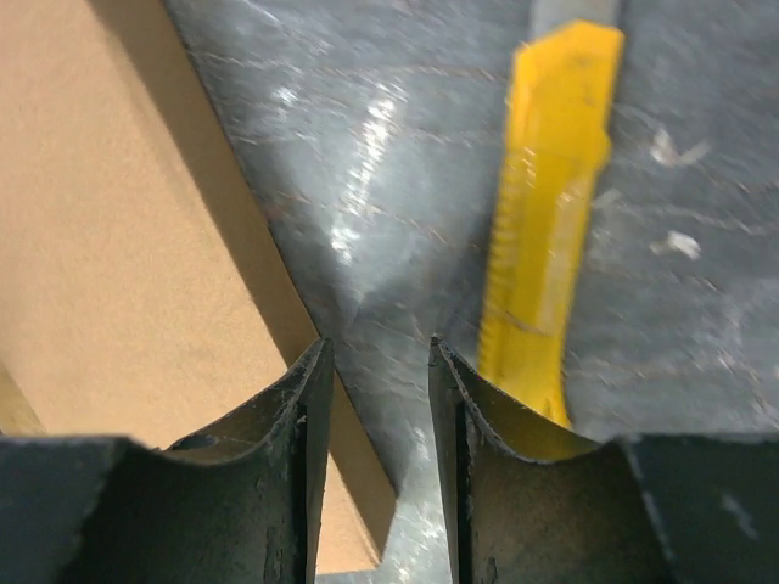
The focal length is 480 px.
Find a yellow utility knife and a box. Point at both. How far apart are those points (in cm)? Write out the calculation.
Yellow utility knife: at (561, 94), depth: about 10.8 cm
Box: at (141, 264), depth: about 13.9 cm
Offset in the image plane: about 11.8 cm
Depth offset = 13.9 - 10.8 = 3.1 cm
Distance = sqrt(offset in the image plane^2 + depth offset^2) = sqrt(11.8^2 + 3.1^2) = 12.2 cm
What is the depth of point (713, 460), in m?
0.034
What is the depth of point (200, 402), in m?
0.153
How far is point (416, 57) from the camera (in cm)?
12.6
